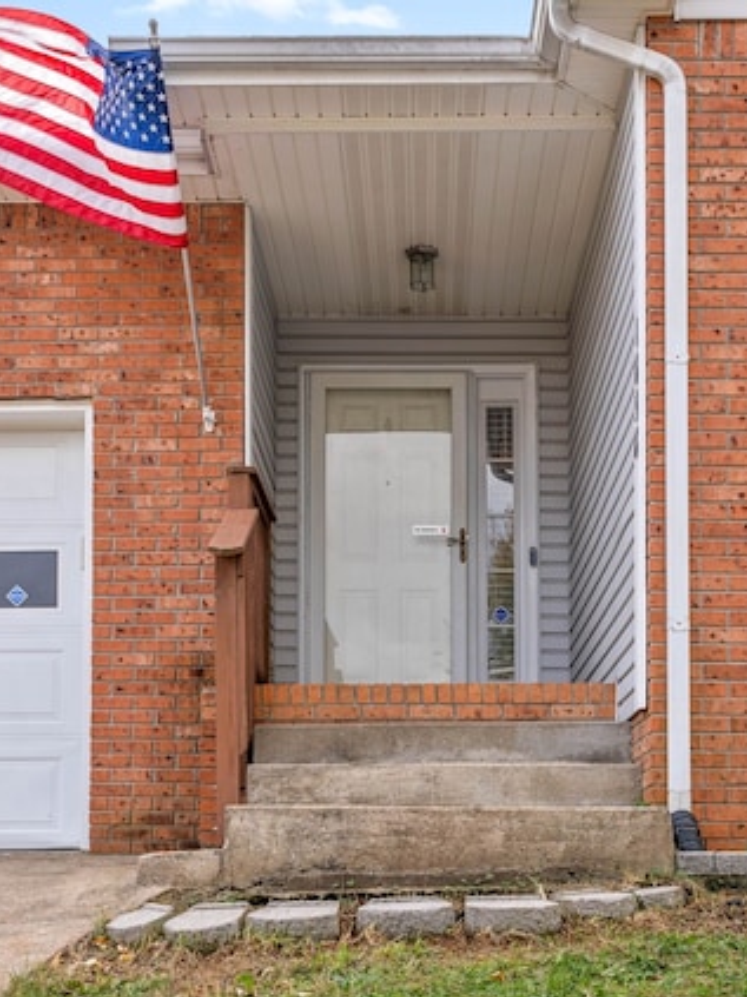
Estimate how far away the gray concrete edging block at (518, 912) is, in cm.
646.1
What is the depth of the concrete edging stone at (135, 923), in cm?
650.0
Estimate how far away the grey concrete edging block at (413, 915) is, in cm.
645.3
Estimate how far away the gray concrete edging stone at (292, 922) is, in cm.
644.1
